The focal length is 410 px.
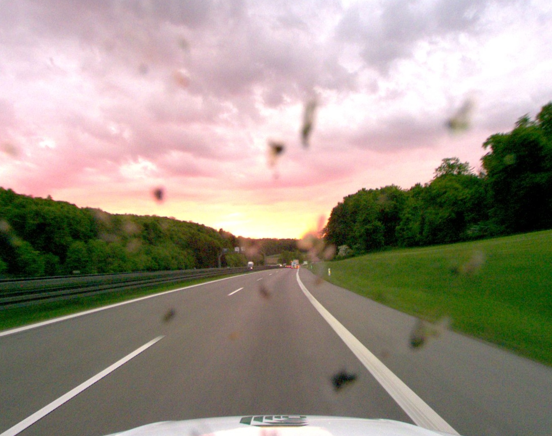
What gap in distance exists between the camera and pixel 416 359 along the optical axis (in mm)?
6283

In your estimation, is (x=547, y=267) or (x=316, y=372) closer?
(x=316, y=372)

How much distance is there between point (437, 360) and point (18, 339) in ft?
27.4

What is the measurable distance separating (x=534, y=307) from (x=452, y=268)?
8903 mm

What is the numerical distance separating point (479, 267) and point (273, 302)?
25.8ft

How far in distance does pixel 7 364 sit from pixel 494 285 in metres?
12.7

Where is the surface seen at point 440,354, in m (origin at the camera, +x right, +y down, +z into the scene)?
(2.72, 2.24, 6.61)

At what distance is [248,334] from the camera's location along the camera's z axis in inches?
344

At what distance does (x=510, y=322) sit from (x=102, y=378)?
7.24m

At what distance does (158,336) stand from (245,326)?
2273 mm

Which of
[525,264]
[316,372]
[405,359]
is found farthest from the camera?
[525,264]

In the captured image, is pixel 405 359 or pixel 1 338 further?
pixel 1 338

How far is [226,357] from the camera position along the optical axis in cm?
653

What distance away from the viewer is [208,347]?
7.35 m

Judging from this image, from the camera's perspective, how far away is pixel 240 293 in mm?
21488

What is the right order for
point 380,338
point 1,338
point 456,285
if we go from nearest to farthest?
point 380,338 → point 1,338 → point 456,285

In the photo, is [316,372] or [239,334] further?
[239,334]

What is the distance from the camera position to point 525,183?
72.9 meters

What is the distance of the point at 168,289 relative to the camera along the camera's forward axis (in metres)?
24.6

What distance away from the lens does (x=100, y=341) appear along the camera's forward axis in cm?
805

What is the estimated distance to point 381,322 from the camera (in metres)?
10.3

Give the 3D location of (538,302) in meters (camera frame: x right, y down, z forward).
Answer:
(6.07, 1.96, 9.43)

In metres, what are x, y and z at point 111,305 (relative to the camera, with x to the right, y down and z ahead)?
(-6.54, 3.45, 15.73)
